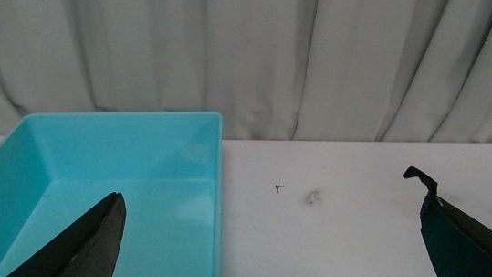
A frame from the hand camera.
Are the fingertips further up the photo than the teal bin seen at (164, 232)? yes
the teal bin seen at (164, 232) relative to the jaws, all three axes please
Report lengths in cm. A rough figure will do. left by 9, down by 25, forward by 22
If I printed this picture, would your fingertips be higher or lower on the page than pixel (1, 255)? higher
